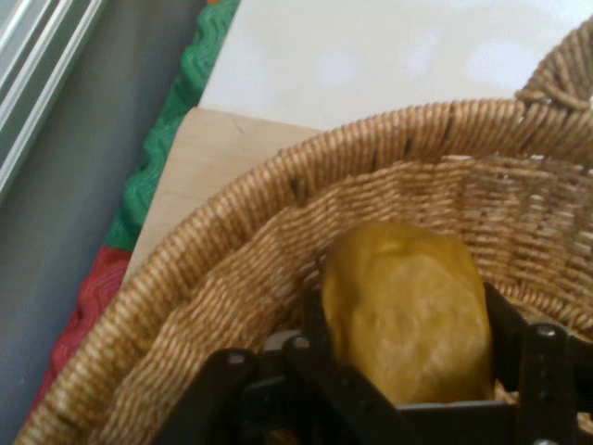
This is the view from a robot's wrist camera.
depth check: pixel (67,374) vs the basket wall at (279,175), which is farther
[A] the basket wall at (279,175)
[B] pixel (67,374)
A
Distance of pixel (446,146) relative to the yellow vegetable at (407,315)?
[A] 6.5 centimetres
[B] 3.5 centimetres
A
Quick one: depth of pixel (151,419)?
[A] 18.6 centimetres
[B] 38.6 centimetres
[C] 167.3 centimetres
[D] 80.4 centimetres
A
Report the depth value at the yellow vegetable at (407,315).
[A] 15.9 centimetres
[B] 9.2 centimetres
A
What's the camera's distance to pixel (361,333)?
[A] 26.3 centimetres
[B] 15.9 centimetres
B
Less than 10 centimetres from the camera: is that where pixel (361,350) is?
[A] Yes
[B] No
B
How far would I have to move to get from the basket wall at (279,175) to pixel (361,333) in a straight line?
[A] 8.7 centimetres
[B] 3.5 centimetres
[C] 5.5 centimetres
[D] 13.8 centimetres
C
